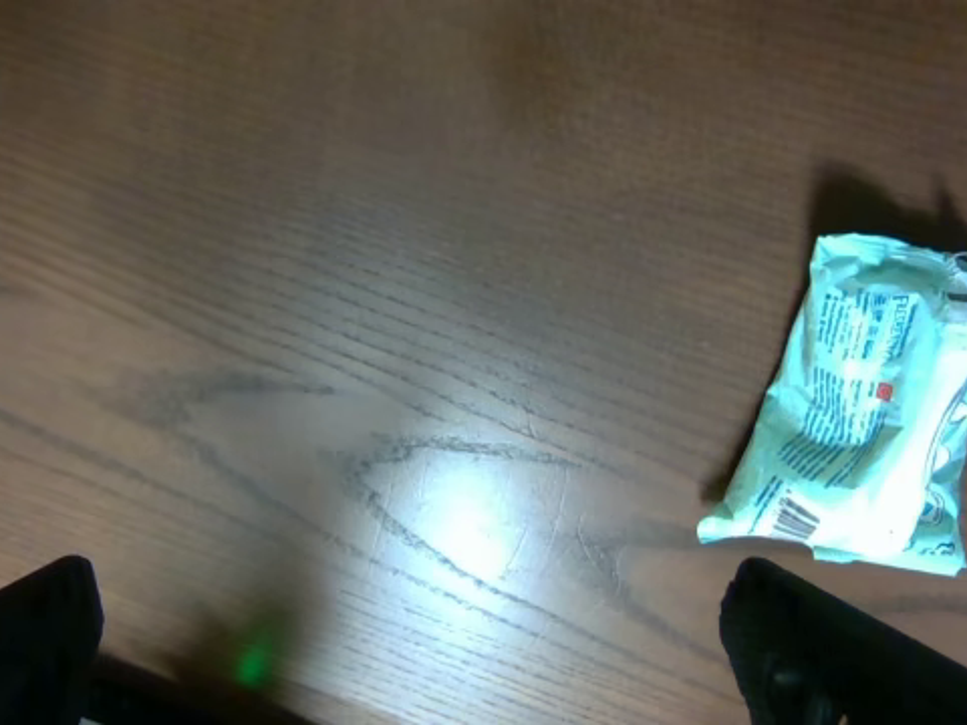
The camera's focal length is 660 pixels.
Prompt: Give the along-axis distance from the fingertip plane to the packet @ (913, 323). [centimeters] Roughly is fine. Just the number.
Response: 11

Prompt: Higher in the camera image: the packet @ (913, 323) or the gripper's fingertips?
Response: the packet @ (913, 323)

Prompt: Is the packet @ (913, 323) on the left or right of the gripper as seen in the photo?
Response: right

